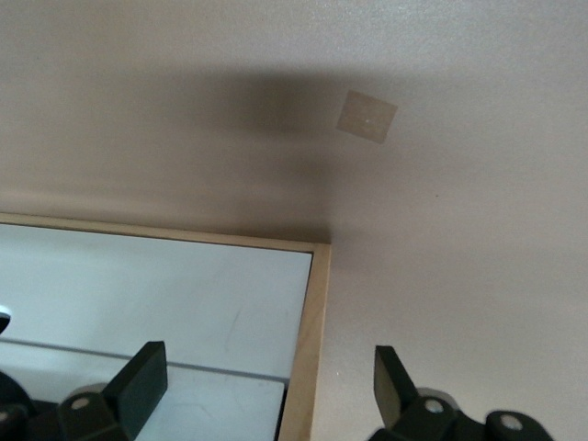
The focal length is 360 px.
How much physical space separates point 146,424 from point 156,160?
15.5 cm

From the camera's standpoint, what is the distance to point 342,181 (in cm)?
22.2

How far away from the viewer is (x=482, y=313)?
0.829 feet

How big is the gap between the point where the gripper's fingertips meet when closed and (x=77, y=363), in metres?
0.094

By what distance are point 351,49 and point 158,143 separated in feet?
0.430

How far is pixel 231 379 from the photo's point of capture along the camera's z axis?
15.9cm

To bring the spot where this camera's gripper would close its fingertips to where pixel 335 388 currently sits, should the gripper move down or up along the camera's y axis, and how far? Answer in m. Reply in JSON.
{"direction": "down", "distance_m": 0.086}

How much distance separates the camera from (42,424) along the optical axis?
0.103 meters

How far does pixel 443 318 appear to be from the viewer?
259mm

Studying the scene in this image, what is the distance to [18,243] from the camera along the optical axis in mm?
236

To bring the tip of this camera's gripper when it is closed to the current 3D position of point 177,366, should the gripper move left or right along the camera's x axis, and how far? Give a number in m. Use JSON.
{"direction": "left", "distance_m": 0.045}

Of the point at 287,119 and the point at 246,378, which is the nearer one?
the point at 246,378

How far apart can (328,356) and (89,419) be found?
219 mm

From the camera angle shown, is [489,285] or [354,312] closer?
[489,285]

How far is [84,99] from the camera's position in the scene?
0.221 meters

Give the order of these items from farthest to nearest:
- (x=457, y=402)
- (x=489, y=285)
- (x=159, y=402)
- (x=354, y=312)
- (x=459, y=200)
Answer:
1. (x=457, y=402)
2. (x=354, y=312)
3. (x=489, y=285)
4. (x=459, y=200)
5. (x=159, y=402)

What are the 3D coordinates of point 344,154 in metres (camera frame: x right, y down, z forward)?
(0.029, -0.040, 0.214)

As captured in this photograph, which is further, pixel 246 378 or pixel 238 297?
pixel 238 297

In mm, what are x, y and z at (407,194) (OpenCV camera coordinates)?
(69, -17, 220)

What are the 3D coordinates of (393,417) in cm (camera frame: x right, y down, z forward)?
(3.2, 6.4, 11.6)

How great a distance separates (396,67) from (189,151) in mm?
133

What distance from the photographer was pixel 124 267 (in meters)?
0.217

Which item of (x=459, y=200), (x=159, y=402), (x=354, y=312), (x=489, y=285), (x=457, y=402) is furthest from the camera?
(x=457, y=402)

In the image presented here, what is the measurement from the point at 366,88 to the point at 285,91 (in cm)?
4.5

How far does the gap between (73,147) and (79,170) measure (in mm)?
16

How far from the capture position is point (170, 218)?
0.829ft

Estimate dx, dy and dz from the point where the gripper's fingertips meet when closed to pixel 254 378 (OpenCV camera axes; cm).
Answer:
(-0.8, 1.1, -0.4)
